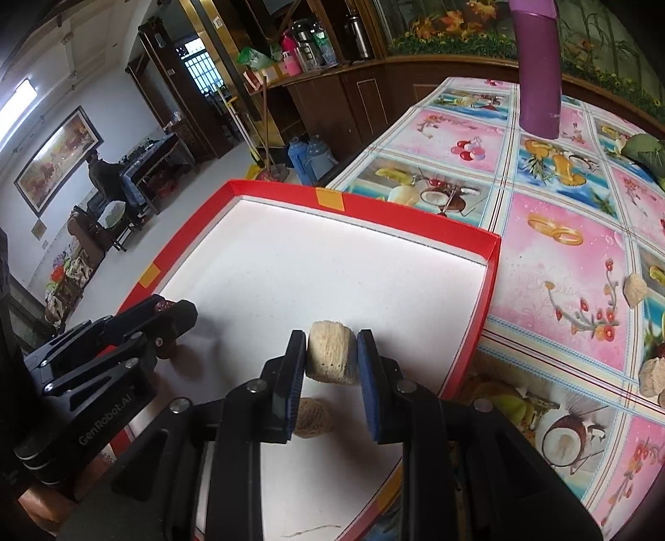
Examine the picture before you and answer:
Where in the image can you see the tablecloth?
(561, 266)

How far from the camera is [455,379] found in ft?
0.308

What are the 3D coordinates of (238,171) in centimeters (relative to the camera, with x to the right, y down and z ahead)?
(-95.7, -107.6, 241.3)

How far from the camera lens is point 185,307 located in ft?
0.458

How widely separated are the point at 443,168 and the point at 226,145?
145.08 inches

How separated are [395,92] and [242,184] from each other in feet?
4.105

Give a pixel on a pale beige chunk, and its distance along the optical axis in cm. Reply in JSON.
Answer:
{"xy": [331, 357], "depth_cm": 10.9}

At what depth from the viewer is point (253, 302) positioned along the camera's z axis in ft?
0.574

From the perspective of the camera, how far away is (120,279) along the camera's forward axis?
2.082m

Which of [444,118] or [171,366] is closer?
[171,366]

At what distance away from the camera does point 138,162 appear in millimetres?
2342

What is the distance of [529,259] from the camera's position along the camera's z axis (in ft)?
0.449

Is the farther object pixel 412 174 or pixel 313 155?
pixel 313 155

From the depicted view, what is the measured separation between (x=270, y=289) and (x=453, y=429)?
0.145 m

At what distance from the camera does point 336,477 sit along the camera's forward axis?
0.323ft

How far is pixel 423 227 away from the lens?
0.152 metres

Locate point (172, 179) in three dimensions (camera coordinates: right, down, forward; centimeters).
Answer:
(-233.0, -140.2, 308.3)

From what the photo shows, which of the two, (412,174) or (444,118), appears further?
(444,118)

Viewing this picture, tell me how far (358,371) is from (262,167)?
2.257 metres
